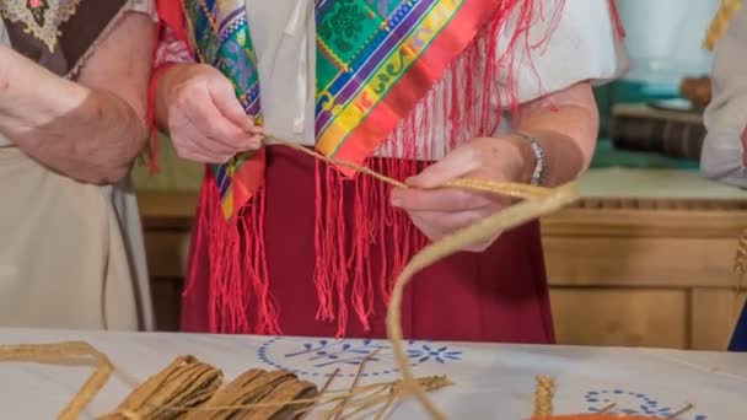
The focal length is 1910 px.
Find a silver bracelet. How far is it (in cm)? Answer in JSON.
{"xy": [537, 159], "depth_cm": 206.0}
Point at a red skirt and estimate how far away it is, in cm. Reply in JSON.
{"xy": [429, 295], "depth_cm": 234.6}
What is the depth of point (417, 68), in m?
2.247
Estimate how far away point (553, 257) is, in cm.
334.0
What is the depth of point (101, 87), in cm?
238.3
